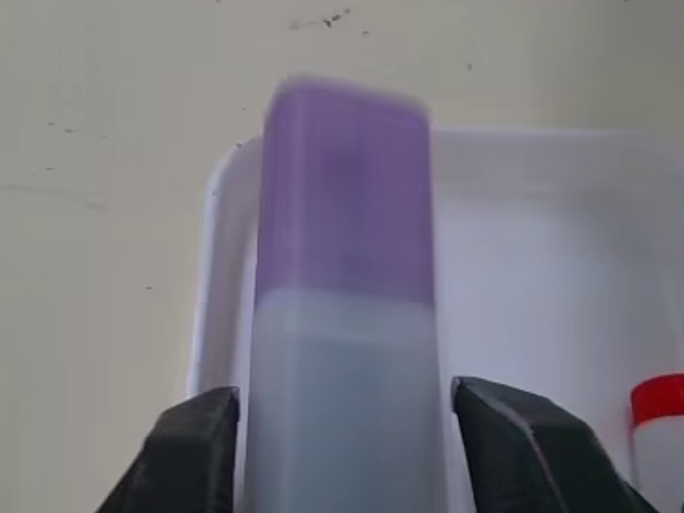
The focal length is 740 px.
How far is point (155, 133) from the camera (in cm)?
14.7
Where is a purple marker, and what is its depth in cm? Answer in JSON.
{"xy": [343, 446], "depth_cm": 9.1}
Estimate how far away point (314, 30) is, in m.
0.162
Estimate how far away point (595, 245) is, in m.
0.134
